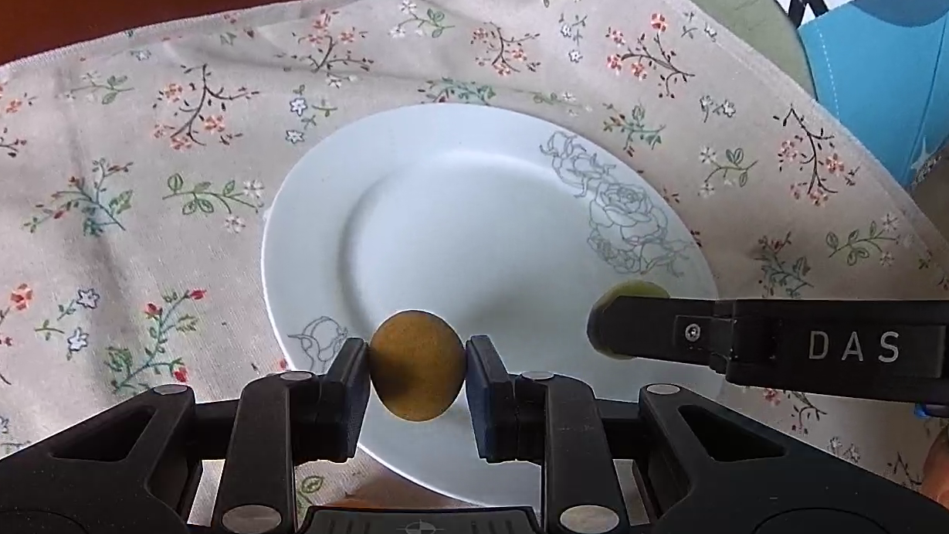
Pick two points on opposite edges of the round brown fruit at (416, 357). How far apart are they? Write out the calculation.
Actual size ≈ 2.9 cm
Edge pixels: (416, 311), (416, 421)
Apparent size = 421 - 311 = 110 px
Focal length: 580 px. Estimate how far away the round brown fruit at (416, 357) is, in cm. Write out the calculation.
Distance = focal length × actual size / apparent size = 580 × 2.9 / 110 = 15.3 cm
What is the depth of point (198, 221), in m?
0.23
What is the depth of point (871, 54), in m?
0.21
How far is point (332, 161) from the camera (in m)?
0.26
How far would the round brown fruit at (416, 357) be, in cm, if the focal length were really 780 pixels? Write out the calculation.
Distance = focal length × actual size / apparent size = 780 × 2.9 / 110 = 20.6 cm
